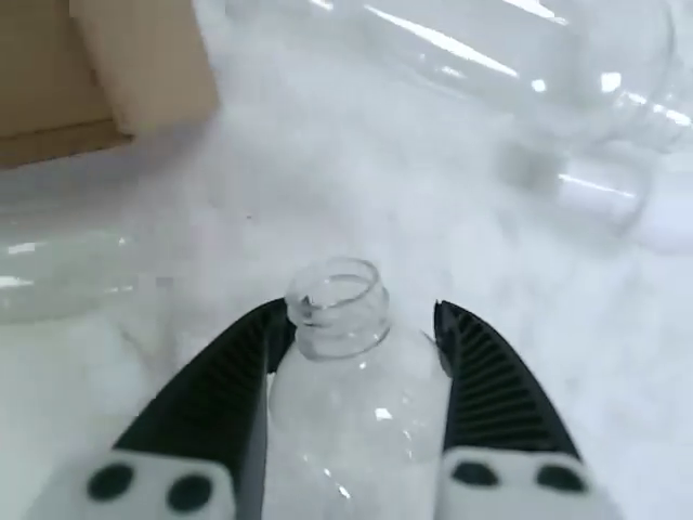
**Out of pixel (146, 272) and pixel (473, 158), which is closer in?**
Pixel (473, 158)

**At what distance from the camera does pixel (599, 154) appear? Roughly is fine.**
15 centimeters

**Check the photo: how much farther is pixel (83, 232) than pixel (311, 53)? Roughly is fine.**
3 centimeters

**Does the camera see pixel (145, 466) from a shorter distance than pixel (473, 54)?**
Yep

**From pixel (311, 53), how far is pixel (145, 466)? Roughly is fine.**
11 centimeters

